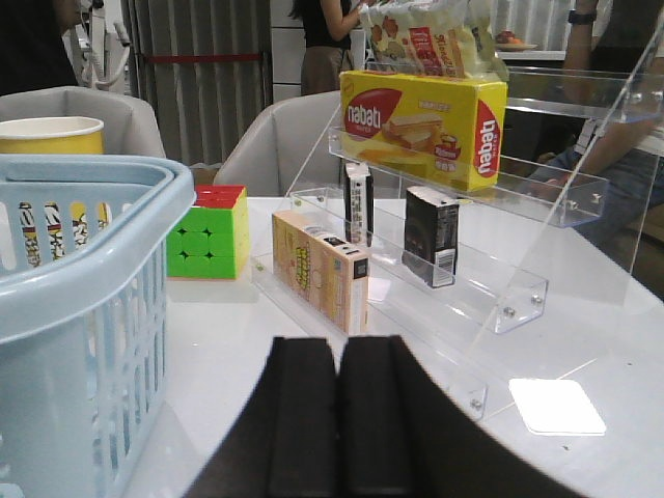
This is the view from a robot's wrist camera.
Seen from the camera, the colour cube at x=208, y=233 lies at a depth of 22.8 in.
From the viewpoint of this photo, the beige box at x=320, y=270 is 19.8 in away.
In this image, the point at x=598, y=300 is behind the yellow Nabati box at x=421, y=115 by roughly 3.5 in.
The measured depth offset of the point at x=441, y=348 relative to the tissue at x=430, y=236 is 2.7 in.
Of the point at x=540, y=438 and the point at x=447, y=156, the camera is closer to the point at x=540, y=438.
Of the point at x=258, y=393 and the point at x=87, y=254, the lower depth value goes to the point at x=258, y=393.
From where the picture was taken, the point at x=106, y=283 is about 8.5 in away.
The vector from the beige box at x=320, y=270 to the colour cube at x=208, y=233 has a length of 6.1 in.
